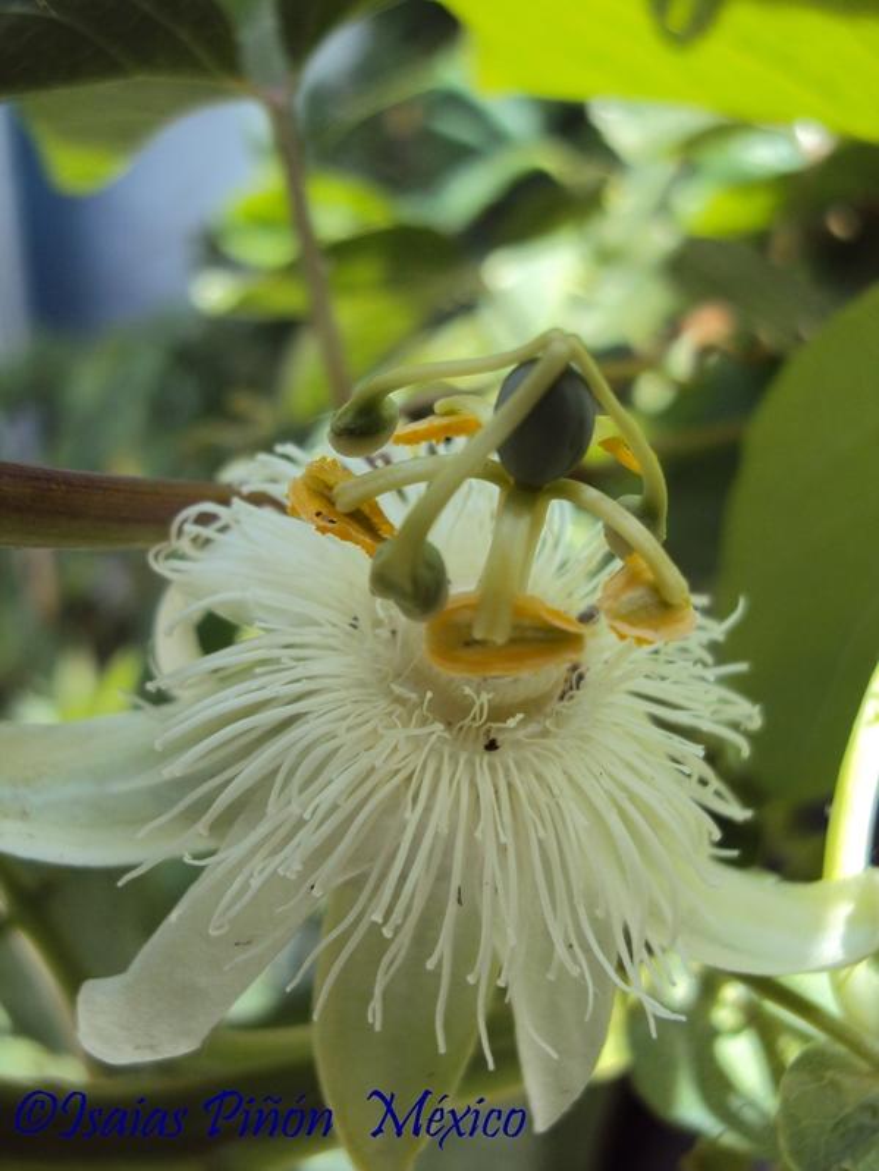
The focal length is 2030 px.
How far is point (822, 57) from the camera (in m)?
0.141
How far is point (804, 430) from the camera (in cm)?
13.5
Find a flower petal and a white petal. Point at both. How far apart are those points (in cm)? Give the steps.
Flower petal: pixel (401, 1022), depth ~ 10.8 cm
White petal: pixel (556, 1019), depth ~ 10.7 cm
Gap across the image ~ 0.8 cm
Depth gap = 10.8 - 10.7 = 0.1 cm
Distance = sqrt(gap across the image**2 + depth gap**2) = sqrt(0.8**2 + 0.1**2) = 0.8 cm
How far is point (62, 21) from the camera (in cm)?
11.2
